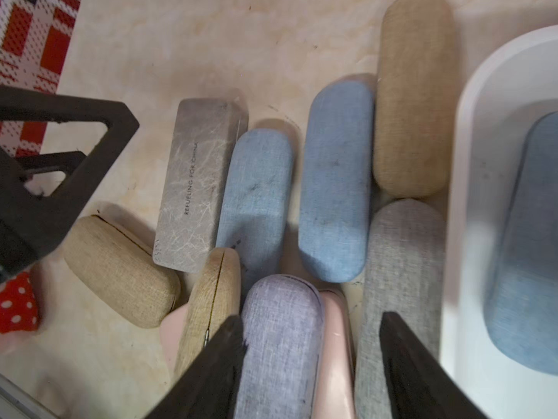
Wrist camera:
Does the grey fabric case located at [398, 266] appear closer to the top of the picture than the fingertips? yep
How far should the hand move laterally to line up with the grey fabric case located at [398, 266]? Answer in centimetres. right by 6.5 cm
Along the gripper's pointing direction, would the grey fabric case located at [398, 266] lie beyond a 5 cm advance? yep
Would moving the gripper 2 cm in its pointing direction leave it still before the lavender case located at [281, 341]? yep
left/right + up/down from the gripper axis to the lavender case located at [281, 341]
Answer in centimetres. left by 1.9 cm; down by 7.8 cm
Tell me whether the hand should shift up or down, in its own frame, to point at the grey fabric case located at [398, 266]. down
